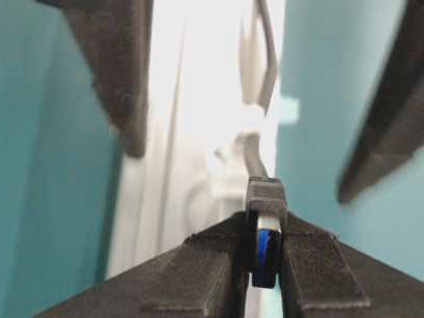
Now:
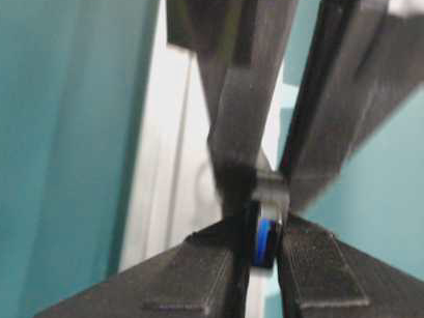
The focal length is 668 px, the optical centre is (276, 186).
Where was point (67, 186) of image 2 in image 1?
[37, 214]
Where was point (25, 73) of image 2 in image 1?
out of view
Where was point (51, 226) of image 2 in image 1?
[19, 259]
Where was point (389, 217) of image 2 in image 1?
[391, 241]
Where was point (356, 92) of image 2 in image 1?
moved
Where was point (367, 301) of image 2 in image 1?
on the gripper
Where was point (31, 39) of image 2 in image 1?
out of view
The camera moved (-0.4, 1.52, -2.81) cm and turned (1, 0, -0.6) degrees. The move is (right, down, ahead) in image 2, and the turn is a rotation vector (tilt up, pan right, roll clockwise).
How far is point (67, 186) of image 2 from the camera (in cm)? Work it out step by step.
Same point in image 1: (37, 214)
Lens distortion: small
Without the rotation = (37, 214) rotated by (-1, 0, 0.6) degrees = (36, 223)
Parallax in y = 223 - 186 = 37 px
Pixels from centre = 223 - 186 = 37 px
Depth = (focal length × move down - pixels from centre × move ahead) / parallax = (668 × 1.52 - 37 × (-2.81)) / 37 = (1015.36 - (-103.97)) / 37 = 1119.33 / 37 = 30.3 cm
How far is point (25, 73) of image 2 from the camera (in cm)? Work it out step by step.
Same point in image 1: out of view, so can't triangulate
Estimated depth ≈ 32.5 cm
